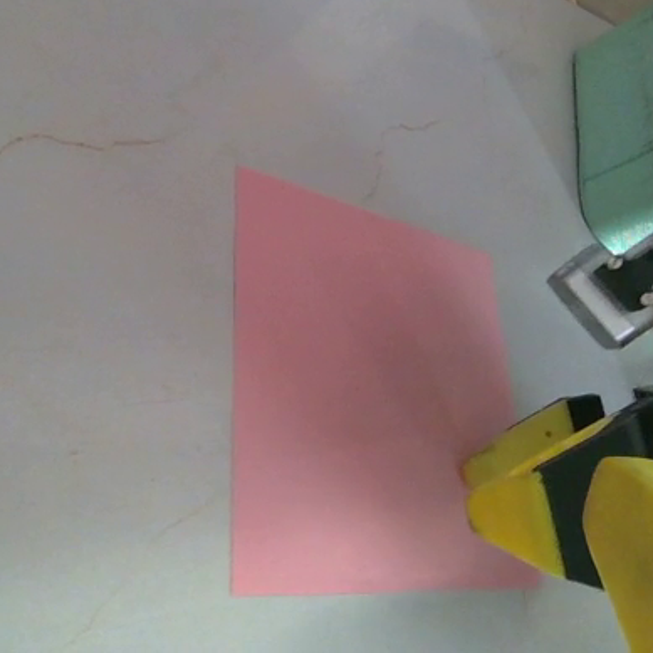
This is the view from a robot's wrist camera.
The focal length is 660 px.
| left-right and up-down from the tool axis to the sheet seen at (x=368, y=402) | Right 6 centimetres, down 14 centimetres |
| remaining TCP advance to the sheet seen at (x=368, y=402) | 19 centimetres |
